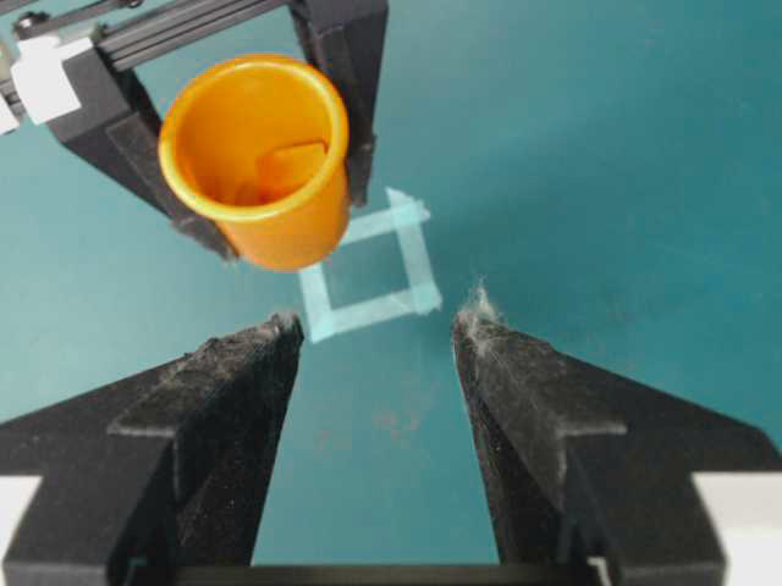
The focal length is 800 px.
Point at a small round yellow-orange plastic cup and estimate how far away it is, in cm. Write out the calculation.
Position in the image: (253, 145)
Edges: (252, 55), (255, 263)
Apparent size = √((255 − 252)² + (263 − 55)²) = 208 px
Real size ≈ 6.9 cm
Distance from the camera = focal length × real size / apparent size = 800 × 6.9 / 208 = 26.5 cm
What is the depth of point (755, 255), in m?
0.37
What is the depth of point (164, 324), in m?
0.41
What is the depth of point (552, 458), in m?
0.09
